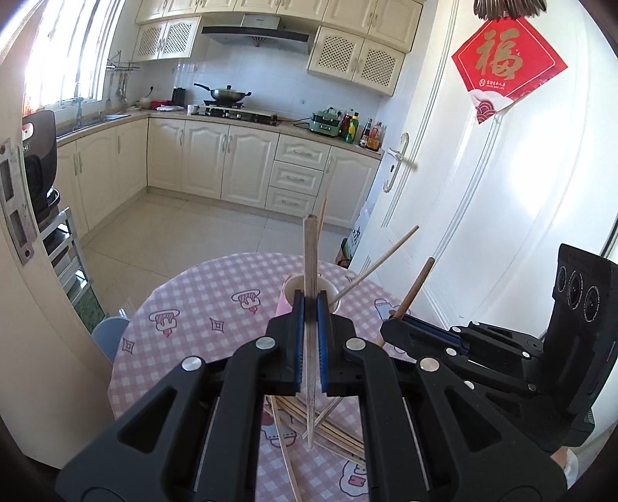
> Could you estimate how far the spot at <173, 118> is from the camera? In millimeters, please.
Around 1530 millimeters.
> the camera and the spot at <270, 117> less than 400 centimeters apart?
Yes.
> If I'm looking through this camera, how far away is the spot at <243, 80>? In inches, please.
Around 71.8 inches.
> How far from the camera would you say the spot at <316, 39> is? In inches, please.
Around 56.4 inches.
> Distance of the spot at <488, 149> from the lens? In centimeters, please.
Around 43.1 centimeters.
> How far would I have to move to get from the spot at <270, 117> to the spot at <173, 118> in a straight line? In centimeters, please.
Around 82.6 centimeters.
